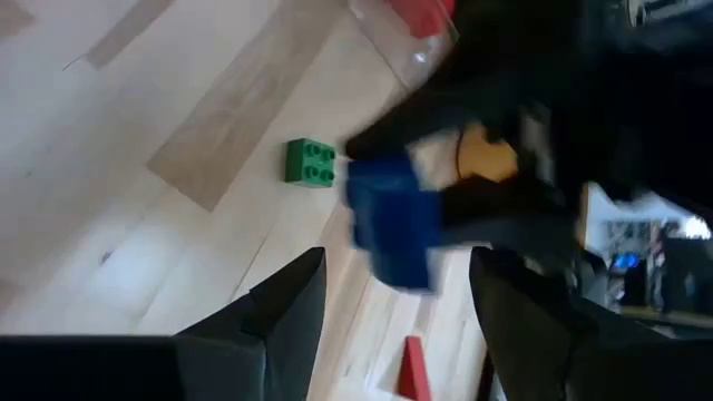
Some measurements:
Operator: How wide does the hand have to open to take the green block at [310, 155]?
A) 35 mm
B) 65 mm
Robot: A) 35 mm
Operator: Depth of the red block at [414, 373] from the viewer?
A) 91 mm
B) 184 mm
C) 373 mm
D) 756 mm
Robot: C) 373 mm
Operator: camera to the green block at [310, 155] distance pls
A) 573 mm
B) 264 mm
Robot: B) 264 mm
